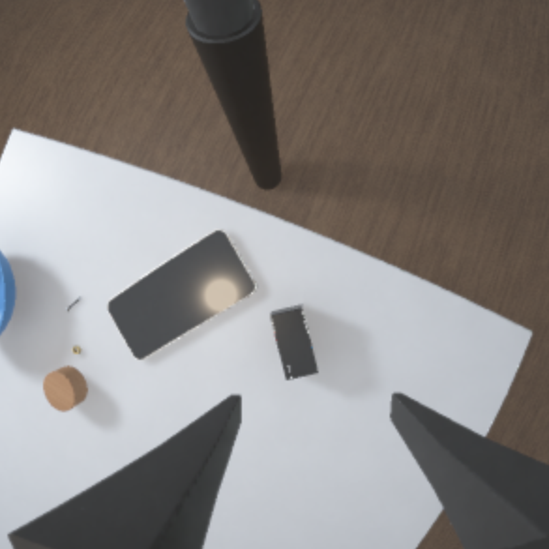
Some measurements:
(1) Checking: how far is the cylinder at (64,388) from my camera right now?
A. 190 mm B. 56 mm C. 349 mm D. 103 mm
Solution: C
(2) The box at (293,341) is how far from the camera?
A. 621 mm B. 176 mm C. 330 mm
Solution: C
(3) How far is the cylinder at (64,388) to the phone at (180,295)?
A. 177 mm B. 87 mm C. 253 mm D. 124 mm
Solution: A
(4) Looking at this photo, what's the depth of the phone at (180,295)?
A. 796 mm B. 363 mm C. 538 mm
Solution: B
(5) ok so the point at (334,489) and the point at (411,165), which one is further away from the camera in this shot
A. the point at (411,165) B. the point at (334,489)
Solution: A
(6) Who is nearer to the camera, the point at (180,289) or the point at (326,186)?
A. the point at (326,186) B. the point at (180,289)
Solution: B
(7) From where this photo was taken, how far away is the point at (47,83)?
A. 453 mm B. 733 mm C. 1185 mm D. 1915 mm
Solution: C
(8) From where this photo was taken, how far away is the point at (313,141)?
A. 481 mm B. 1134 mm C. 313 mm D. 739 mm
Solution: B
